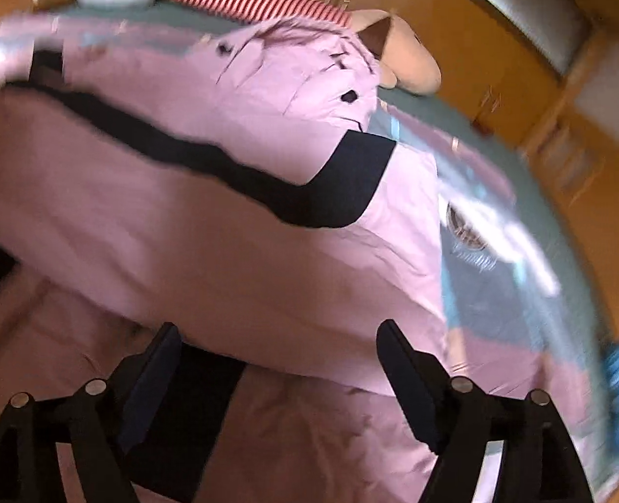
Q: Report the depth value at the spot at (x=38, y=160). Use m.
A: Somewhere near 0.168 metres.
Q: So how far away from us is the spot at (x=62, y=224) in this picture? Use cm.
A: That's 15.1 centimetres.
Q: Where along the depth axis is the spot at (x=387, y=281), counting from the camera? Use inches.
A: Roughly 8.7 inches from the viewpoint.
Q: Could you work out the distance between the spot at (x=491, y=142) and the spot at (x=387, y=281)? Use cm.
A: I'd say 108.9 centimetres.
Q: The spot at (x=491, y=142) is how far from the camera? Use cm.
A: 96.4 centimetres or so.
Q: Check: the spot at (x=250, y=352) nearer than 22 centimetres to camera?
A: Yes
